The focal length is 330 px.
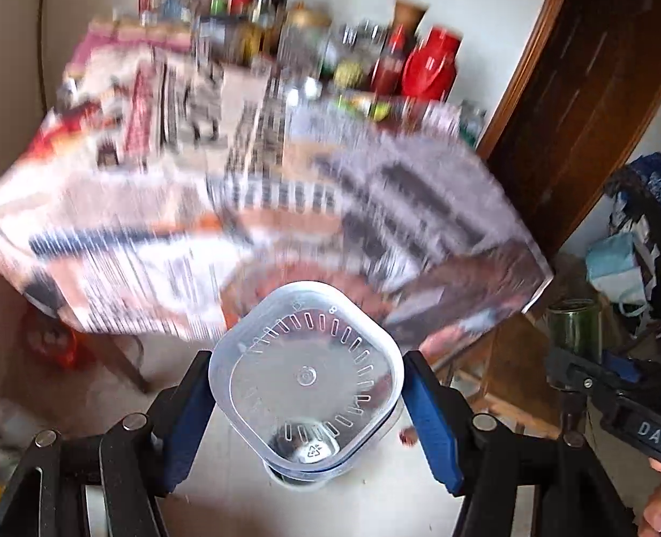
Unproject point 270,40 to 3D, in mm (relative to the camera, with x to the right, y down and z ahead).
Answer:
(-119, -486, 569)

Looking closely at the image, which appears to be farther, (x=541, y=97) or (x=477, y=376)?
(x=541, y=97)

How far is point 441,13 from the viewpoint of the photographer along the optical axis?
27.27 inches

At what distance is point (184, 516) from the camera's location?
618mm

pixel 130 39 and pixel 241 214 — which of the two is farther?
pixel 130 39

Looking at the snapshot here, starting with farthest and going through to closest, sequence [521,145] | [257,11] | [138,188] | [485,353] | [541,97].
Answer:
[521,145] > [541,97] > [485,353] > [257,11] > [138,188]

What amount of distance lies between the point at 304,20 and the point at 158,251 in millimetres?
502

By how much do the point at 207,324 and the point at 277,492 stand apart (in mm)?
631

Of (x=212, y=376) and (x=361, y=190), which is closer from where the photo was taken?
(x=212, y=376)

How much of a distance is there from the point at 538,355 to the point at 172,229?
0.785 meters

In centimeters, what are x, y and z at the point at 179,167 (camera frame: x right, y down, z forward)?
(-17.8, -12.1, 34.9)

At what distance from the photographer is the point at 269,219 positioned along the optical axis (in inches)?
12.77

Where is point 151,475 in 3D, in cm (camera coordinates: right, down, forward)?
(-4.3, 5.1, 6.0)

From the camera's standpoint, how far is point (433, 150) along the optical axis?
0.517 m

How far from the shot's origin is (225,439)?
0.790 metres

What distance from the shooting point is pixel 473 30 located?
2.384 ft

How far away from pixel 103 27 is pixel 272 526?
1.261m

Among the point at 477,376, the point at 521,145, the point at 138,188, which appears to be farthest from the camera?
the point at 521,145

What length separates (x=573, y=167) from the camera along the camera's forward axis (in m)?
1.338

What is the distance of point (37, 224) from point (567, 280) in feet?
6.616

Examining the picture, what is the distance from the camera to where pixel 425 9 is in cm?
52.7

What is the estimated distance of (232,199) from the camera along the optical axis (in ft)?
1.090

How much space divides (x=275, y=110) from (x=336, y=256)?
0.313 m
